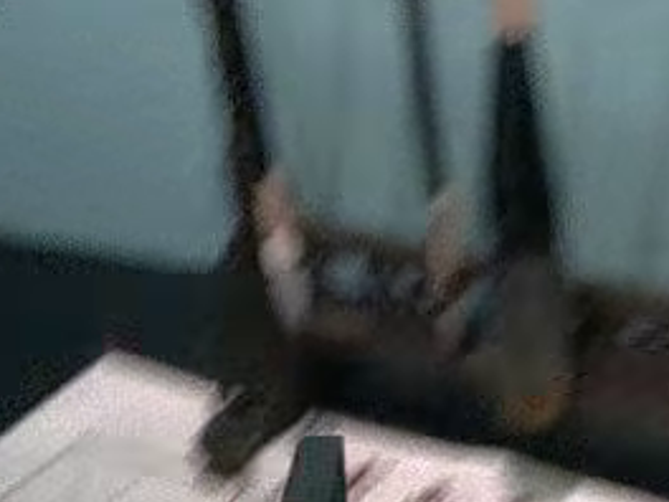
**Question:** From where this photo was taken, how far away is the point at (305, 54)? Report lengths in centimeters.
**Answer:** About 53.8 cm from the camera.

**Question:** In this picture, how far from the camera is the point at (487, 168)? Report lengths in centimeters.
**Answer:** It's 32.3 cm away.

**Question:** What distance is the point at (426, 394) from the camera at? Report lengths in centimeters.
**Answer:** 47.9 cm.

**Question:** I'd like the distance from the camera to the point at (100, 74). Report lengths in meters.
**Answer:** That's 0.637 m.

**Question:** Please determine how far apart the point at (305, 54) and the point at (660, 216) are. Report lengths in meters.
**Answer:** About 0.208 m, straight-line.

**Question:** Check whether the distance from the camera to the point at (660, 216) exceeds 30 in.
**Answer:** no

